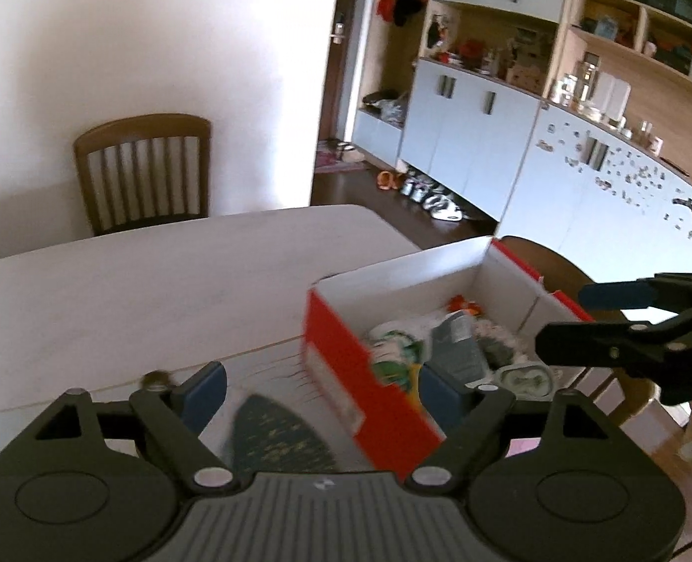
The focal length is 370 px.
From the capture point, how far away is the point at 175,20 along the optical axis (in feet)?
2.71

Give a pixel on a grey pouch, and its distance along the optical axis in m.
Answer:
(458, 350), 0.374 m

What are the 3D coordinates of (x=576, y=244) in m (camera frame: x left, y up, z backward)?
(-1.236, 0.194, -1.713)

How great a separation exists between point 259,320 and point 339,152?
2765 millimetres

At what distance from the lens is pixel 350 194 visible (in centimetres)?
253.2

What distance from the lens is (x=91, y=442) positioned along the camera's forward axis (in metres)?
0.06

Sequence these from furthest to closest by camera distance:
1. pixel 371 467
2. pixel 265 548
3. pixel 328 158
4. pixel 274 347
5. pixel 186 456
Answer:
pixel 328 158
pixel 274 347
pixel 371 467
pixel 186 456
pixel 265 548

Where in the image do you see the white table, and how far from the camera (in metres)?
[153, 286], 0.448 metres

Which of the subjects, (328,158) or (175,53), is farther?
(328,158)

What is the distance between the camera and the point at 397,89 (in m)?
2.90

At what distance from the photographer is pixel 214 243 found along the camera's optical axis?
0.54 metres

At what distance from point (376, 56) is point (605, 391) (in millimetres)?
3034

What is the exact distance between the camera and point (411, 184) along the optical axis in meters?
2.58

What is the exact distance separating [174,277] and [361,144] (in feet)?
9.36

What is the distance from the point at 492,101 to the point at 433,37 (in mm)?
744

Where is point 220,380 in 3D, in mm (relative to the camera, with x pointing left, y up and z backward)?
(46, -37, -128)

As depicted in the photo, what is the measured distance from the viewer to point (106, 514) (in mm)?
42

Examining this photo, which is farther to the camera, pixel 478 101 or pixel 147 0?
pixel 478 101

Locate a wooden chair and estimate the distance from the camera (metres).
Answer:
[145,171], 1.058 metres

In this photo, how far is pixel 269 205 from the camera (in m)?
1.45
